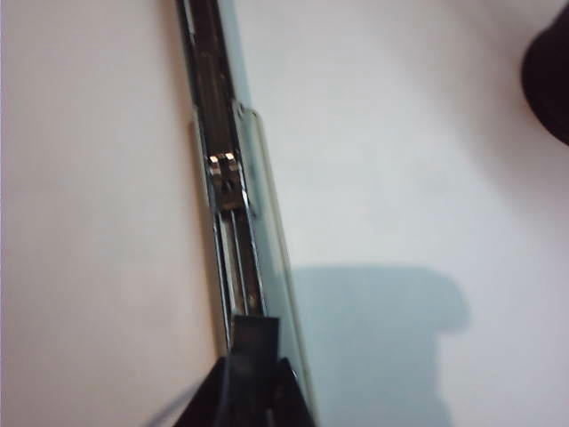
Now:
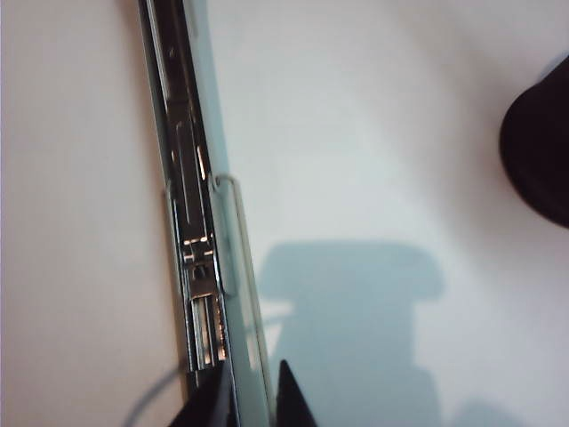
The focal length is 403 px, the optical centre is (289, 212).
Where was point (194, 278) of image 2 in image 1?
[221, 192]
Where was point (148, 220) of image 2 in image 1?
[174, 154]
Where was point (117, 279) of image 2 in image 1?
[145, 209]
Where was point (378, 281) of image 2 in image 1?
[400, 208]
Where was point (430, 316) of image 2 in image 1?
[454, 240]
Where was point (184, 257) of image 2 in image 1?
[211, 171]
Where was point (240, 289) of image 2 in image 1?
[265, 212]
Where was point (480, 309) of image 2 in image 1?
[505, 233]
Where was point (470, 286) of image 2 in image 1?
[494, 212]
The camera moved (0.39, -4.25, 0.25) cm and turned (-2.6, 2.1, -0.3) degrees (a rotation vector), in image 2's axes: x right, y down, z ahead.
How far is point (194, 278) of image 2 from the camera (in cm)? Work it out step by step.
Same point in image 1: (221, 192)
Lens distortion: small
With the camera's turn undone = (221, 192) rotated by (2.6, -2.1, 0.3) degrees = (206, 173)
Shift in y = 173 - 278 = -105 px
Pixels from centre = 173 - 212 = -39 px
Depth = (focal length × move down - pixels from centre × move ahead) / shift = (403 × (-4.25) - (-39) × 0.25) / (-105) = (-1712.75 - (-9.75)) / (-105) = -1703 / (-105) = 16.2 cm
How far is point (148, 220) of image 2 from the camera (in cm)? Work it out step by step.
Same point in image 1: (174, 154)
Lens distortion: small
With the camera's turn undone = (174, 154) rotated by (2.6, -2.1, 0.3) degrees = (157, 134)
Shift in y = 134 - 220 = -86 px
Pixels from centre = 134 - 212 = -78 px
Depth = (focal length × move down - pixels from centre × move ahead) / shift = (403 × (-4.25) - (-78) × 0.25) / (-86) = (-1712.75 - (-19.5)) / (-86) = -1693.25 / (-86) = 19.7 cm
